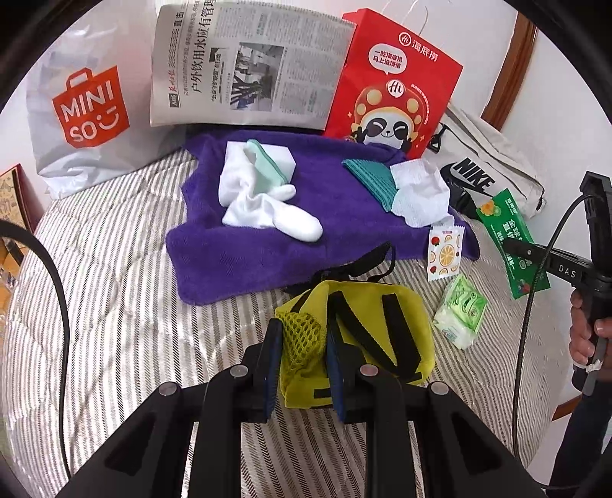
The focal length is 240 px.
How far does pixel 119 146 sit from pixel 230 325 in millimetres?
255

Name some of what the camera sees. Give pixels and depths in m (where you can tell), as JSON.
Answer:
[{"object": "purple towel", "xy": [268, 245], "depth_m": 0.172}, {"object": "Miniso bag", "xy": [84, 111]}, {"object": "white sponge", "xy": [279, 161], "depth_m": 0.250}, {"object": "white tissue", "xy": [421, 195], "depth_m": 0.281}, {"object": "teal cloth", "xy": [371, 176], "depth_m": 0.308}, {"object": "fruit-print sachet", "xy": [444, 253], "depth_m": 0.240}]

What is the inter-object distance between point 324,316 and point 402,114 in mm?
394

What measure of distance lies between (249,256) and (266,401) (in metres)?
0.12

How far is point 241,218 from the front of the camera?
18.2 centimetres

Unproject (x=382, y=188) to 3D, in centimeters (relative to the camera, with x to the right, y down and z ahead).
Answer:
(10.9, -10.5, 29.6)

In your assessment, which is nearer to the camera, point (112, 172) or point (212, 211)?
point (212, 211)

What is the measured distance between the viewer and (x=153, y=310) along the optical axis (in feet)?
0.50

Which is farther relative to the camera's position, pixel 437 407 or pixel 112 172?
pixel 112 172

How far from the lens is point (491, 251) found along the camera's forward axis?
33.6cm

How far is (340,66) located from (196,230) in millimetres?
313

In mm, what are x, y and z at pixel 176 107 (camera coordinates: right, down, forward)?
(-139, -174, 188)

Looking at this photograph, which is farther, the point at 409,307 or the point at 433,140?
the point at 433,140

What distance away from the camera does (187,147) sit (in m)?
0.25

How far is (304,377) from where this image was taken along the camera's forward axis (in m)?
0.10

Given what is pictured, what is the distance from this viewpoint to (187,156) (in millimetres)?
282

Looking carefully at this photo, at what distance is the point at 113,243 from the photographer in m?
0.17

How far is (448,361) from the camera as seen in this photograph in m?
0.18
